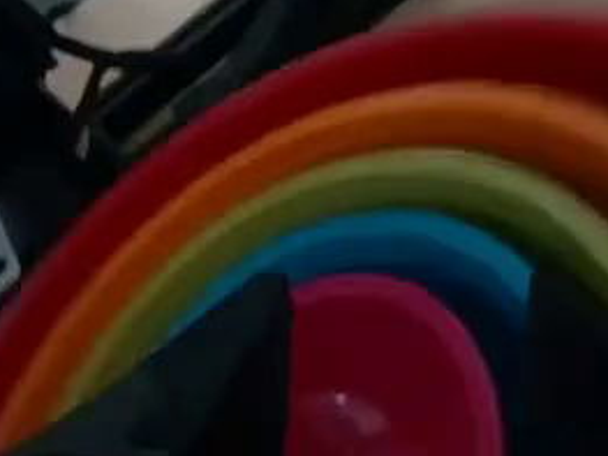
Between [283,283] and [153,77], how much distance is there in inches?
12.94

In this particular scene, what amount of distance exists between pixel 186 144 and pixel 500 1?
199mm

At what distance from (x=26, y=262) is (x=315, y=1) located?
179mm

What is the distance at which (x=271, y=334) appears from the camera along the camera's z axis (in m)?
0.09

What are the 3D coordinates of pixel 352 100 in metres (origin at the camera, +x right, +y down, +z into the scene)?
(0.015, -0.039, 0.224)

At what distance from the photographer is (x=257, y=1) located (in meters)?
0.42

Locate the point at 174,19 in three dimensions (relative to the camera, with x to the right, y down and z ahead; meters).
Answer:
(-0.078, -0.126, 0.451)

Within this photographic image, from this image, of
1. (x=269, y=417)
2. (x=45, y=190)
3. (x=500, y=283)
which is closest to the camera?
(x=269, y=417)

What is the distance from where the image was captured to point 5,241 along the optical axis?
36.5 centimetres

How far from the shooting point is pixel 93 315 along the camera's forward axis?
224mm

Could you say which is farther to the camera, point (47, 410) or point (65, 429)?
point (47, 410)

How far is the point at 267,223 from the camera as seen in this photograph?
221 mm

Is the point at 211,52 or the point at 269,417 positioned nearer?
the point at 269,417

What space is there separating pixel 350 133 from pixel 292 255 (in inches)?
1.55

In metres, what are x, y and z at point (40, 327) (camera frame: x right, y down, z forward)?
(-0.078, 0.029, 0.231)

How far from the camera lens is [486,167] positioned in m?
0.20

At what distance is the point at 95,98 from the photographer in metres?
0.40

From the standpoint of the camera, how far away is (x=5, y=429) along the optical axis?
8.61 inches

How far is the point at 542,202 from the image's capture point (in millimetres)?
190

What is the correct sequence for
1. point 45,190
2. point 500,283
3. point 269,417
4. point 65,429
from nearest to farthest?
1. point 65,429
2. point 269,417
3. point 500,283
4. point 45,190

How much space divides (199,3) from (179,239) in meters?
0.26

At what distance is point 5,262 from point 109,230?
0.15m
